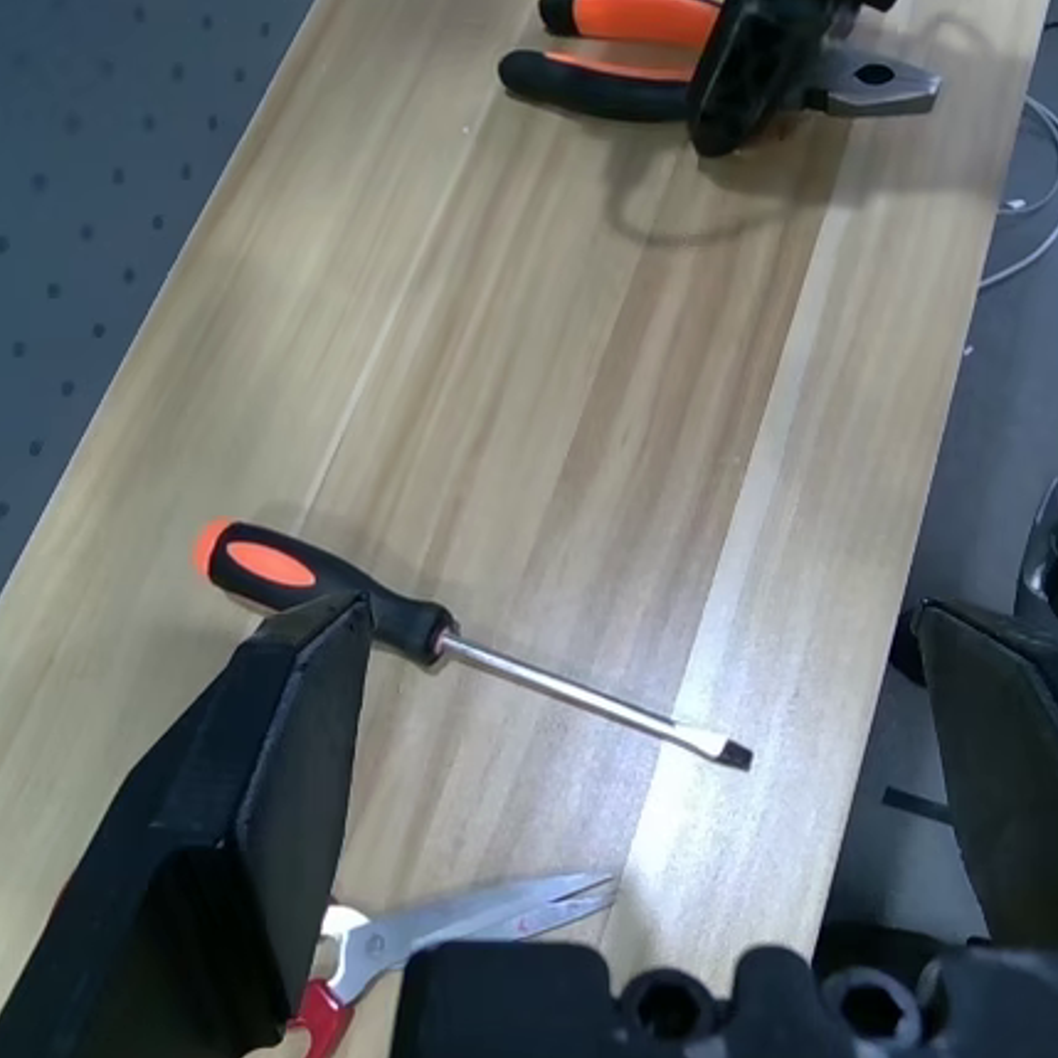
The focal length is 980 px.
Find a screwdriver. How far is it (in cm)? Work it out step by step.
Location: (255, 563)
Edge pixels: (200, 543), (750, 762)
Size in the image = sqrt((750 - 200)^2 + (762 - 543)^2) = 592 px
True size ≈ 17.9 cm
Depth = focal length * true size / size in the image = 980 * 17.9 / 592 = 29.6 cm
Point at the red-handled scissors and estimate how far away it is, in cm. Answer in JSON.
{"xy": [524, 908], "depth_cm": 26.1}
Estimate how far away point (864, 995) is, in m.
0.063
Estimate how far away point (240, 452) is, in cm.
33.6
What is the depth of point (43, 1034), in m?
0.063
